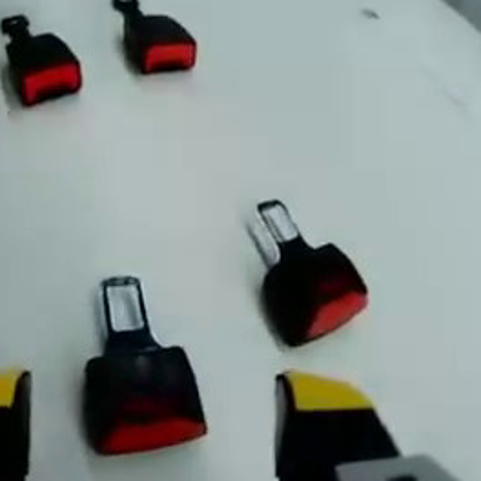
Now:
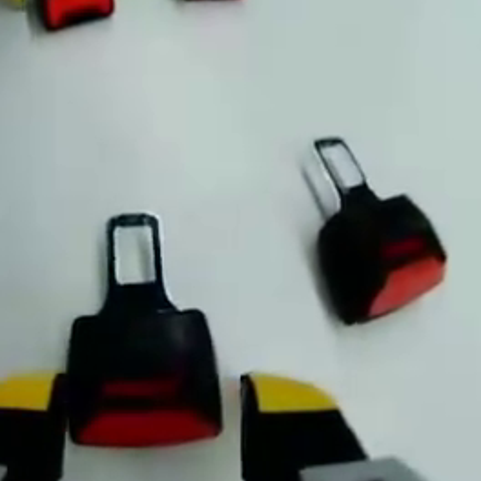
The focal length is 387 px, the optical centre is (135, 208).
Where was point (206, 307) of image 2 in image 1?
[182, 343]
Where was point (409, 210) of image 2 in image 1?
[335, 255]
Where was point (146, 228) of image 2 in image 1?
[132, 287]
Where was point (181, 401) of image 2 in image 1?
[176, 413]
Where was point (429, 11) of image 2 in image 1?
[361, 60]
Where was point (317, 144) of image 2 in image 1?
[260, 207]
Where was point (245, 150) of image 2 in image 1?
[200, 213]
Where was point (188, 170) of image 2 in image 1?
[156, 233]
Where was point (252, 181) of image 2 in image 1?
[207, 239]
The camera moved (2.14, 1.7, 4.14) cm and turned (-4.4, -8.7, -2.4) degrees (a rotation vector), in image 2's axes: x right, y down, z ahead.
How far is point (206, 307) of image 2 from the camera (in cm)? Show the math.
In image 1: (182, 343)
Lens distortion: too large to triangulate
Depth by eye ≈ 15.0 cm
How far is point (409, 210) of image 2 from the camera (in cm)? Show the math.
In image 1: (335, 255)
Lens distortion: too large to triangulate
Depth by eye ≈ 13.3 cm
